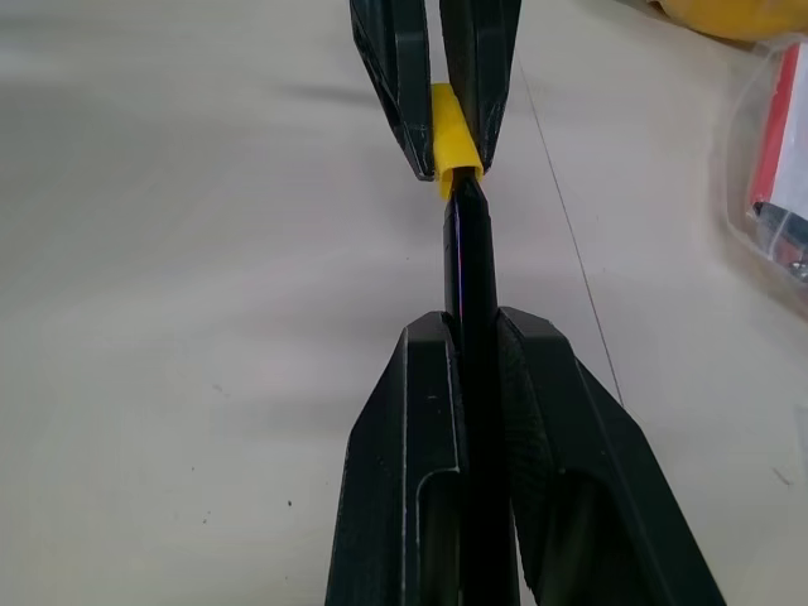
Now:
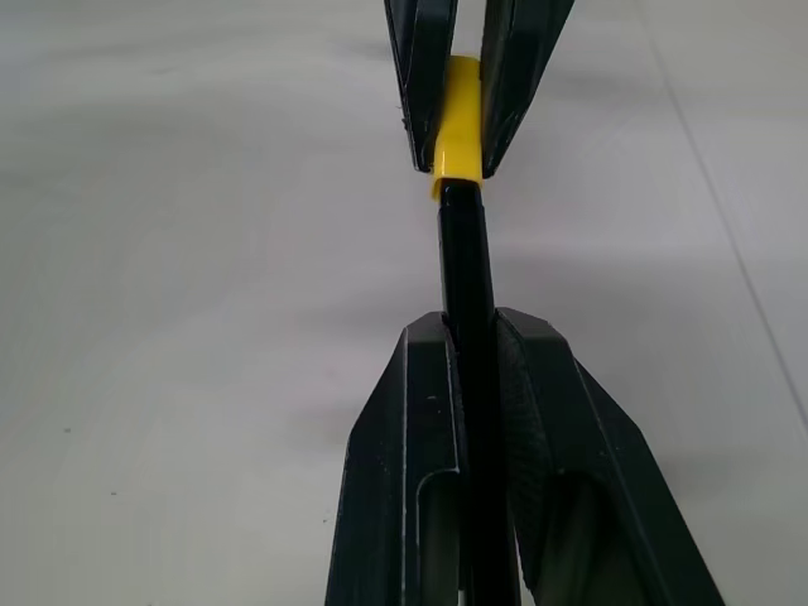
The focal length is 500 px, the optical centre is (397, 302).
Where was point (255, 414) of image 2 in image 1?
[149, 434]
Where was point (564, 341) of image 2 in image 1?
on the gripper
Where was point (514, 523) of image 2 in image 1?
on the gripper
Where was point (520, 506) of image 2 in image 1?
on the gripper
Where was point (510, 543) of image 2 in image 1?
on the gripper
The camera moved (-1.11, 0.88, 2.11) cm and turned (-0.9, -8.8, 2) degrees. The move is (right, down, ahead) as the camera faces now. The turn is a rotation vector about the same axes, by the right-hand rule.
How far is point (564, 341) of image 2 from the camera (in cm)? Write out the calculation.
Same point in image 1: it moves with the camera, so can't triangulate
Estimated depth ≈ 7.5 cm
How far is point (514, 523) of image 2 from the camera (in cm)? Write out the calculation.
Same point in image 1: it moves with the camera, so can't triangulate
Estimated depth ≈ 7.2 cm
